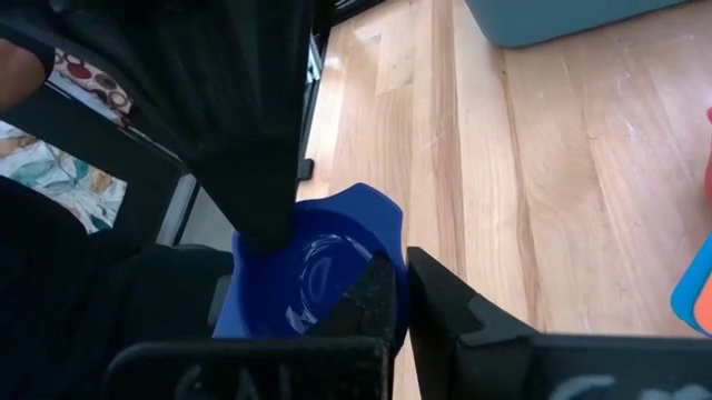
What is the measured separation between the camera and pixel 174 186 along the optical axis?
7.732 ft

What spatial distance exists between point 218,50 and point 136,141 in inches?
99.94

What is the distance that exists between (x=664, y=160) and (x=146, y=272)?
0.659 m

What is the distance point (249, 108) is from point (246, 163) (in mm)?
14

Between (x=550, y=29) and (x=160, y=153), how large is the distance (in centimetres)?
249.0

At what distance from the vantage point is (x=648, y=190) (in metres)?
0.225

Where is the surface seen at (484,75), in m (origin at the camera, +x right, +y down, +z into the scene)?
(0.121, -0.122, 0.339)

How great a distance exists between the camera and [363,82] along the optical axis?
436 mm

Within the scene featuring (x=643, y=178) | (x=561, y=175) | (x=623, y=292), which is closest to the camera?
(x=623, y=292)

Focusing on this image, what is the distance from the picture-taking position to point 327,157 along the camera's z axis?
40.7cm

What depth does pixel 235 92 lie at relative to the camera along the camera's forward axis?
0.266 ft

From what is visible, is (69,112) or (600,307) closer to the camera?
(600,307)

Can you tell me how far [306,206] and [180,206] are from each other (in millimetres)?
2440

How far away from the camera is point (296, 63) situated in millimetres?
78

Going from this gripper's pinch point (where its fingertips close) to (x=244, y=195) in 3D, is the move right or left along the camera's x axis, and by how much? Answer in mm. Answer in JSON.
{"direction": "left", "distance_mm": 40}

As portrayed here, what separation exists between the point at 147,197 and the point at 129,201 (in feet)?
0.375

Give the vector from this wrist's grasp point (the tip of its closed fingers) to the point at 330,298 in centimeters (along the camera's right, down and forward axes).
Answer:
(-1.8, 1.1, 0.2)

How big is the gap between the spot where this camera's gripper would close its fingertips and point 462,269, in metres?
0.172

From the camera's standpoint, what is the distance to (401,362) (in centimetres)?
25.6

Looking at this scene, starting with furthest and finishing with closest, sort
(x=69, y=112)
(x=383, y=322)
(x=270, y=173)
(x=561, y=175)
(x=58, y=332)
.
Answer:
1. (x=69, y=112)
2. (x=58, y=332)
3. (x=561, y=175)
4. (x=270, y=173)
5. (x=383, y=322)

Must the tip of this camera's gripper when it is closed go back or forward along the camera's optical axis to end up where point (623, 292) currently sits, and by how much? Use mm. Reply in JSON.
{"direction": "forward", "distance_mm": 98}

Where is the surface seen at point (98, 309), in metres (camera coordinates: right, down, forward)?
(-0.400, 0.164, 0.554)

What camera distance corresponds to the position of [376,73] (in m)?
0.430

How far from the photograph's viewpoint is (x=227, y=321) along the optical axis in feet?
0.350

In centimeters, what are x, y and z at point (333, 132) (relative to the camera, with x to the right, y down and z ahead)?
(-2.7, -8.3, 42.1)

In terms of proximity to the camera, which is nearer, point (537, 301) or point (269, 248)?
point (269, 248)
